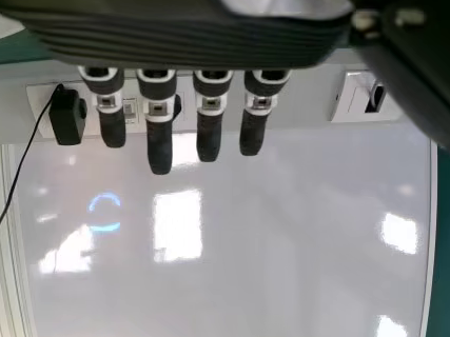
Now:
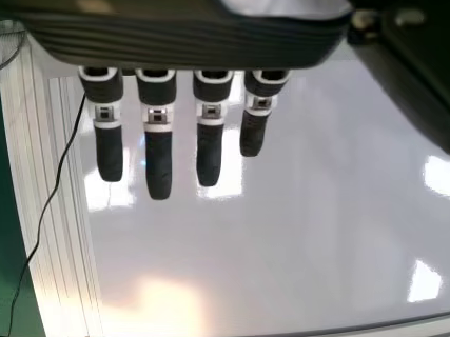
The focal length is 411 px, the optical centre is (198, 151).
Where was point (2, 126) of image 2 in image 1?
out of view
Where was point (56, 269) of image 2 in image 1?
out of view
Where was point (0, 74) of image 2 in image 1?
out of view
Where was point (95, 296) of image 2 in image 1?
out of view
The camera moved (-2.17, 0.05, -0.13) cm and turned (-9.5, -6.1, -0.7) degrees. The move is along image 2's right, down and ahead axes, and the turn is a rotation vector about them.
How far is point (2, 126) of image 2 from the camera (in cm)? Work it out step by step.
In image 1: out of view, so can't triangulate
Estimated depth ≈ 53.4 cm
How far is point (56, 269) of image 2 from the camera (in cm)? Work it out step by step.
In image 1: out of view, so can't triangulate
Estimated depth ≈ 58.3 cm
